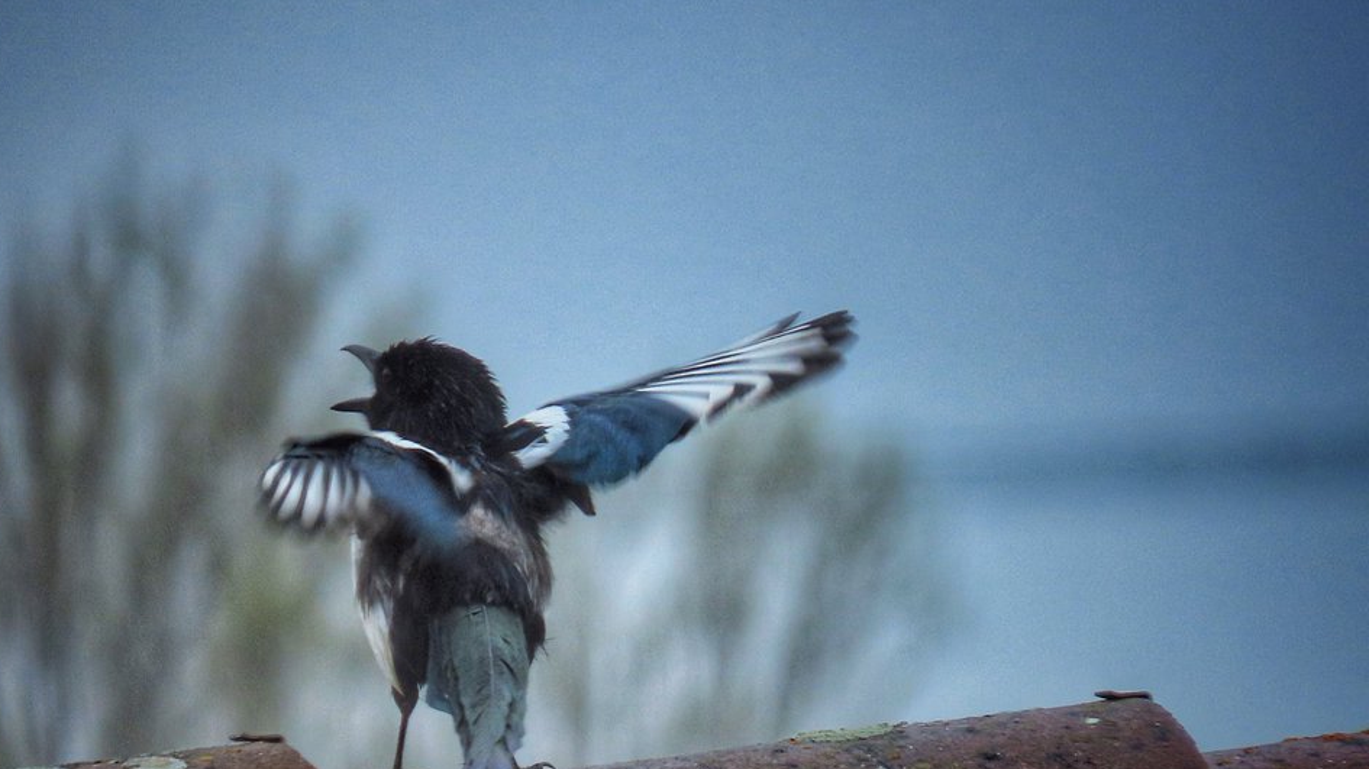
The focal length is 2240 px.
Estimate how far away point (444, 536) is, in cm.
103.2
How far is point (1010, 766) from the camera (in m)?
0.850
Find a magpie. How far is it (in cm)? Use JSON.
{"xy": [493, 510], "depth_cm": 106.2}
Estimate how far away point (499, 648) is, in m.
0.995
